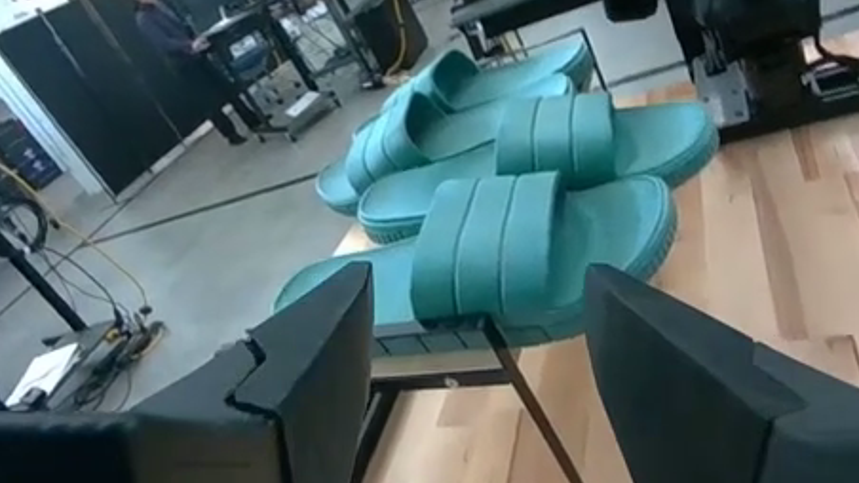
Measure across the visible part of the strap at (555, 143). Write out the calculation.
Actual span ≈ 7.4 cm
Edges: (496, 149), (612, 139)
Span in pixels = √((612 − 496)² + (149 − 139)²) = 116 px
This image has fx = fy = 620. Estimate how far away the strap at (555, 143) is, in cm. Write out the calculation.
Distance = focal length × actual span ÷ span in pixels = 620 × 7.4 ÷ 116 = 39.6 cm
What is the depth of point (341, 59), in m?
5.349
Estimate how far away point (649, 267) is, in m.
0.305
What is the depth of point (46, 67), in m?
4.821
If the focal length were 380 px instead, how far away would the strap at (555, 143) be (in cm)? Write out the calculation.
Distance = focal length × actual span ÷ span in pixels = 380 × 7.4 ÷ 116 = 24.2 cm
